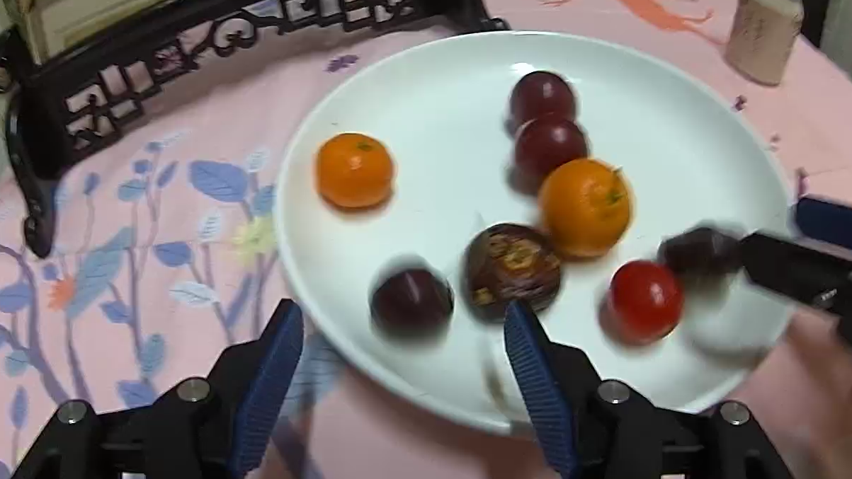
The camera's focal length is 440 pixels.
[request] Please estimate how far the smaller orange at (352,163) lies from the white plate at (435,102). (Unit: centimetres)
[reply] 9 cm
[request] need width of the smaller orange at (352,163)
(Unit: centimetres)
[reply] 4 cm
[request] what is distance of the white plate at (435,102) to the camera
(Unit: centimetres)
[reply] 26 cm
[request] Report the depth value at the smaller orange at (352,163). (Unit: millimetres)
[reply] 196 mm
